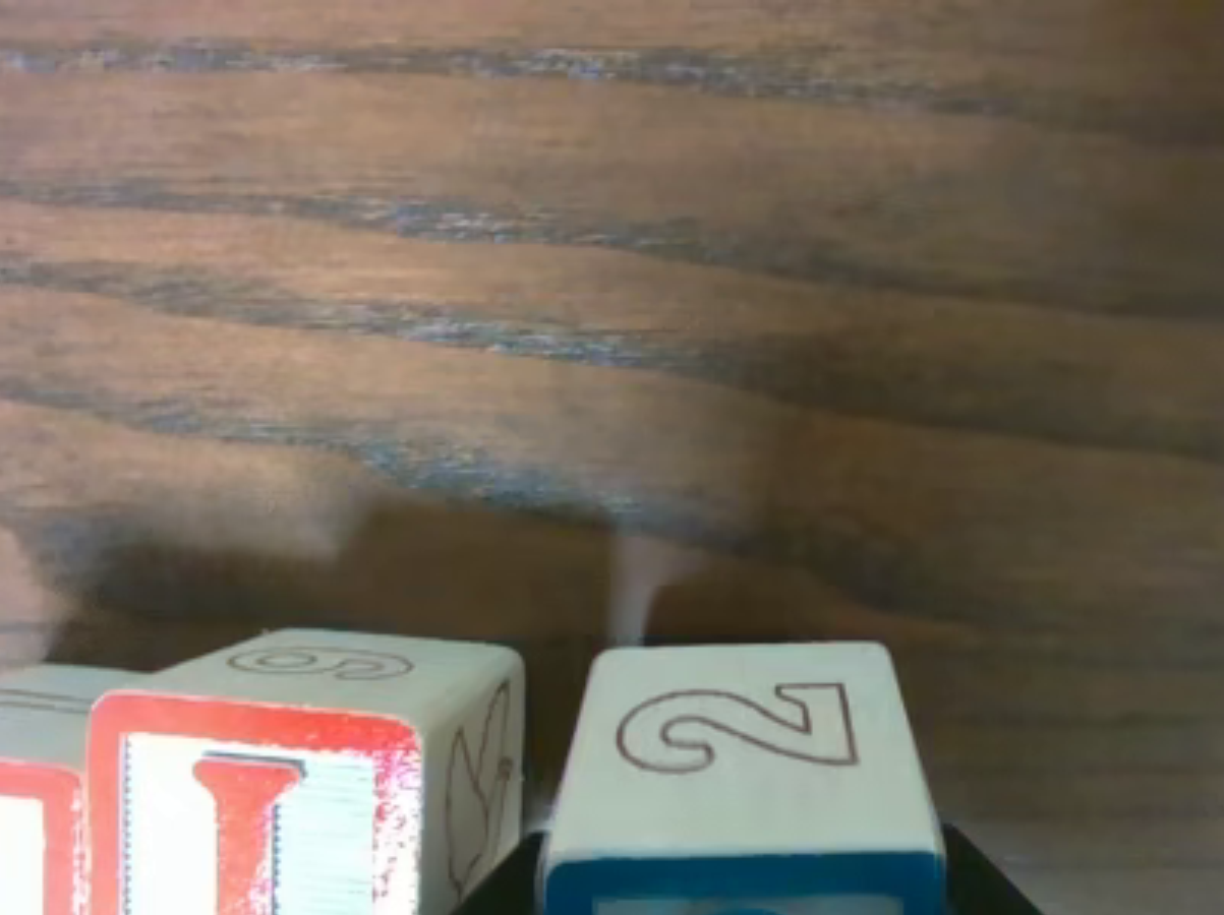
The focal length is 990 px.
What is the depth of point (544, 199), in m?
0.106
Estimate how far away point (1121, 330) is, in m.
0.103
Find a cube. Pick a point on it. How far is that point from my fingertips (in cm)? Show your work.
Where the fingertips would meet: pixel (727, 908), depth: about 9.5 cm
Cube: pixel (743, 858), depth: about 7.3 cm
Ahead = object depth - fingertip depth = 7.3 - 9.5 = -2.2 cm
Right of the fingertips: about 0.1 cm
Down from the fingertips: about -1.2 cm
Total distance = sqrt(ahead^2 + right^2 + down^2) = sqrt((-2.2)^2 + 0.1^2 + (-1.2)^2) = 2.5 cm
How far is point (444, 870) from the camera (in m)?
0.090
